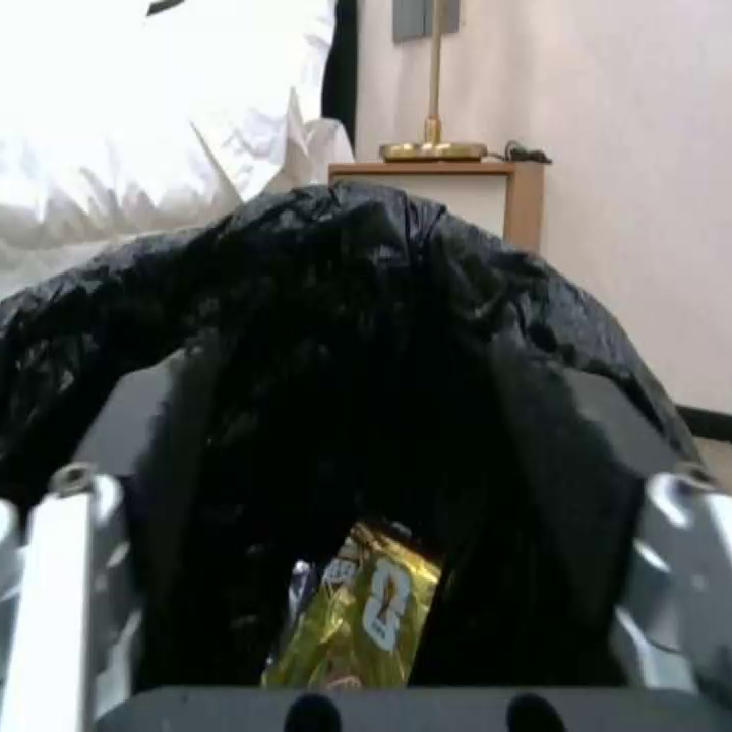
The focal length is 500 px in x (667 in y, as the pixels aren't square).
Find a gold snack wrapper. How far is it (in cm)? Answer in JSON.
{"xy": [360, 626], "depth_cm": 25.2}
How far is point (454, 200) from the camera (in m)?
0.943
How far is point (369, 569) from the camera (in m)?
0.255
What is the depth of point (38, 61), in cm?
61.5
